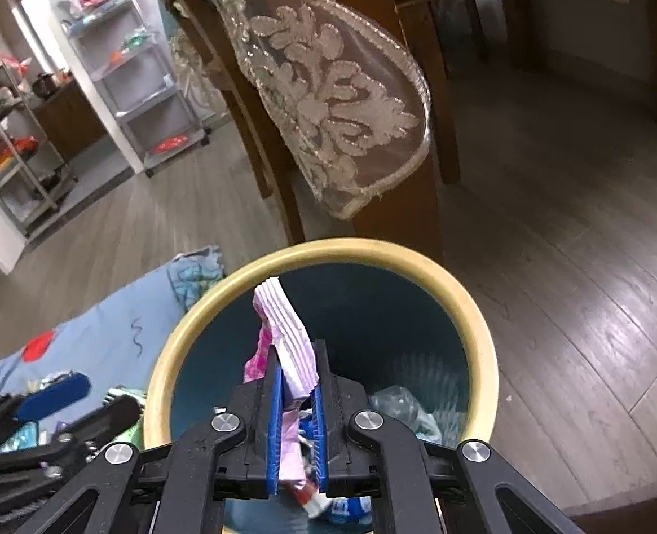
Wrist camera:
### Where in the image do you see a pink Swiss roll wrapper, and how far from the camera (in inches)?
(284, 326), 4.6 in

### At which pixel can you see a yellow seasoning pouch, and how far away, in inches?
I'd need a view that shows the yellow seasoning pouch, and this one doesn't.

### Which of pixel (288, 189) and pixel (136, 213) is the camera farther from?
Pixel (136, 213)

### What's the distance from my viewpoint to pixel (126, 137)?
54.7 in

